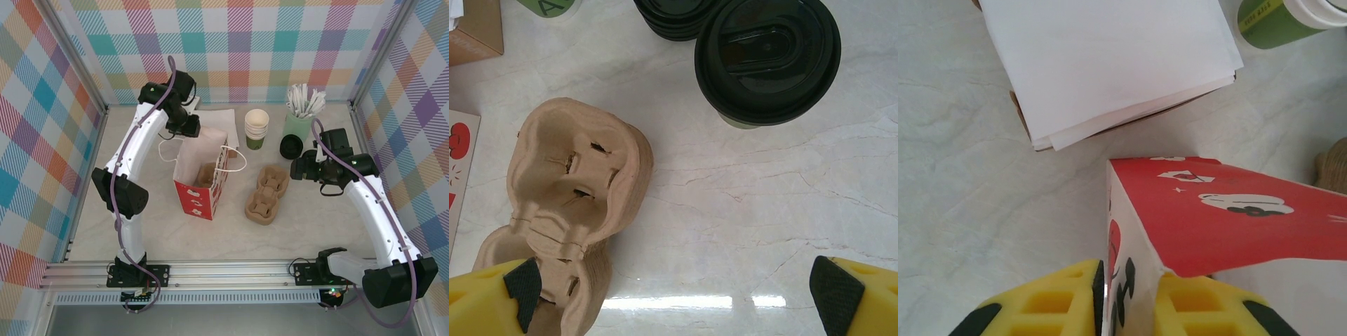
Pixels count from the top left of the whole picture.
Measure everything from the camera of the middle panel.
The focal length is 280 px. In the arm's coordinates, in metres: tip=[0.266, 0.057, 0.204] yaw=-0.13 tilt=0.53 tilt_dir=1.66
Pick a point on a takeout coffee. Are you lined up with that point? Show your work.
Takeout coffee: pixel (766, 59)
Spot straight below the gripper: (697, 214)
Error right in the image: about 0.047 m
Error up in the image: about 0.103 m
Image right, in the arm's axes = (cos(yaw), sin(yaw)) = (cos(-0.13), sin(-0.13)) = (0.992, -0.130)
Image up, in the arm's axes = (-sin(yaw), cos(yaw)) = (0.130, 0.992)
Move = error right * image right + error up * image up = 0.047 * (0.992, -0.130) + 0.103 * (0.130, 0.992) = (0.060, 0.096) m
New position = tip + move = (0.266, 0.057) + (0.060, 0.096) = (0.326, 0.153) m
Length of the move = sqrt(0.060^2 + 0.096^2) = 0.113 m
Lined up (within 0.02 m)? 0.113 >= 0.02, so no
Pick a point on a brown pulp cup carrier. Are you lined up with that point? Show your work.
Brown pulp cup carrier: pixel (569, 182)
Spot straight below the gripper: (697, 214)
Error right in the image: about -0.116 m
Error up in the image: about 0.034 m
Image right, in the arm's axes = (cos(yaw), sin(yaw)) = (cos(-0.13), sin(-0.13)) = (0.992, -0.130)
Image up, in the arm's axes = (-sin(yaw), cos(yaw)) = (0.130, 0.992)
Move = error right * image right + error up * image up = -0.116 * (0.992, -0.130) + 0.034 * (0.130, 0.992) = (-0.111, 0.049) m
New position = tip + move = (0.266, 0.057) + (-0.111, 0.049) = (0.155, 0.106) m
Length of the move = sqrt((-0.111)^2 + 0.049^2) = 0.121 m
Lined up (within 0.02 m)? 0.121 >= 0.02, so no
